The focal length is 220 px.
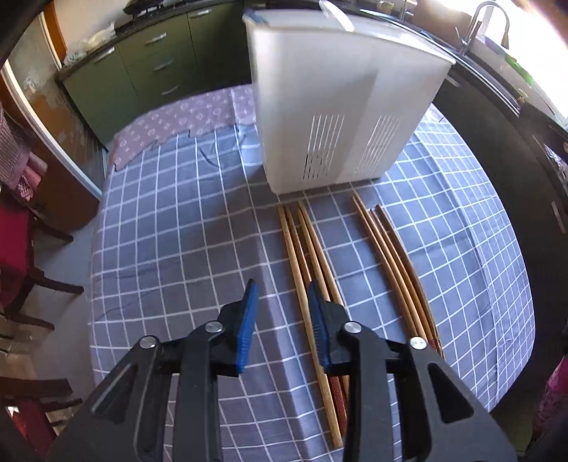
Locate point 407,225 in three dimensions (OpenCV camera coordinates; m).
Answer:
(0.133, -0.008, 0.204)

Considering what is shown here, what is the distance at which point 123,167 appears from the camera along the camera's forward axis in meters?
0.234

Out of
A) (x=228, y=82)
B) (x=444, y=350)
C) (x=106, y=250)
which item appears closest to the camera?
(x=444, y=350)

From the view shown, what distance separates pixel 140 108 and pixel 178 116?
1.401 metres

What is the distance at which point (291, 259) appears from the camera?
0.186 metres

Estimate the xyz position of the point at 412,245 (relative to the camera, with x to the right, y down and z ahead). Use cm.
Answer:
(13.4, 1.3, 19.6)

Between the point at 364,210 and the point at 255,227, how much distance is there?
0.353 feet

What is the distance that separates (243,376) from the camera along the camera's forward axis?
0.150 meters

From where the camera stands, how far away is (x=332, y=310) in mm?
90

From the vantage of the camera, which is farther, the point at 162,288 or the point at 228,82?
the point at 228,82

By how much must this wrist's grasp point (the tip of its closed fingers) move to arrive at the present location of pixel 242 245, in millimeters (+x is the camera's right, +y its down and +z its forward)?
(-35, -23, 64)

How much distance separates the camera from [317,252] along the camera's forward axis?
190mm

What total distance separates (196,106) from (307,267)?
28.8 cm

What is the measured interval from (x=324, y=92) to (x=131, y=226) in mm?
226

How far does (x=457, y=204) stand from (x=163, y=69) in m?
1.664

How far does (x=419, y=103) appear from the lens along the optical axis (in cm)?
11.9

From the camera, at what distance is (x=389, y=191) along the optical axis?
0.724 ft

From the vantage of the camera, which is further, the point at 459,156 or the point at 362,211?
the point at 459,156

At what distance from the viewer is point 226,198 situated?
0.213 meters

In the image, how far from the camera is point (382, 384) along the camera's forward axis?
0.155 ft

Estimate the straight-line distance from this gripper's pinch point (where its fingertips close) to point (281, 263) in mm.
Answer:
58

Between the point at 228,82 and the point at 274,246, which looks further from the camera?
the point at 228,82

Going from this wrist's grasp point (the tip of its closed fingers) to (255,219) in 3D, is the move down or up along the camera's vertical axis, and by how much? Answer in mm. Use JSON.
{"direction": "up", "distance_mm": 47}

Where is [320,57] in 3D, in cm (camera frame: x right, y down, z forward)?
(1.9, -8.9, 8.3)

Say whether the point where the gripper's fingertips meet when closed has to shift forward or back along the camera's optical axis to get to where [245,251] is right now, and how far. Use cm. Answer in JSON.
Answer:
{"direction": "forward", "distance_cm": 6.1}

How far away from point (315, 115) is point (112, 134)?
172.9 centimetres

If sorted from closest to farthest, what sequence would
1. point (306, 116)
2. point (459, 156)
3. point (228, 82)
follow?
point (306, 116) → point (459, 156) → point (228, 82)
